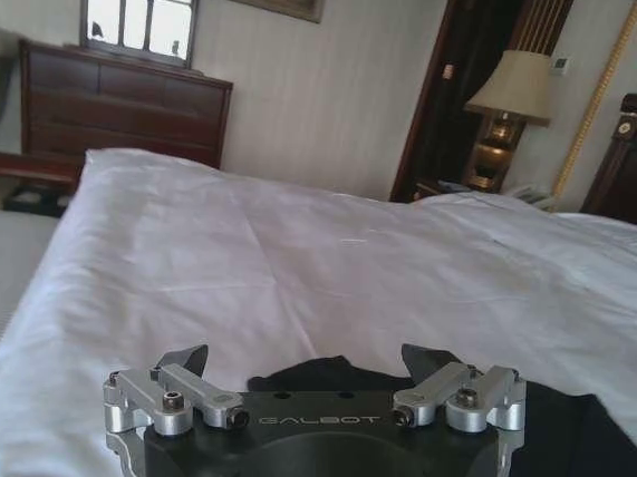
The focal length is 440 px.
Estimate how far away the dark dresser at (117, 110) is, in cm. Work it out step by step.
Physical span: about 114.0 cm
Endpoints: (22, 96), (224, 127)
Span in pixels = sqrt((224 - 22)^2 + (127 - 96)^2) = 204 px
Distance from the camera = focal length * physical span / span in pixels = 440 * 114.0 / 204 = 245.9 cm
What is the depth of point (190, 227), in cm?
82.4
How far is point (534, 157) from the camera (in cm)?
242.6
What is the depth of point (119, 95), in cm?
255.4
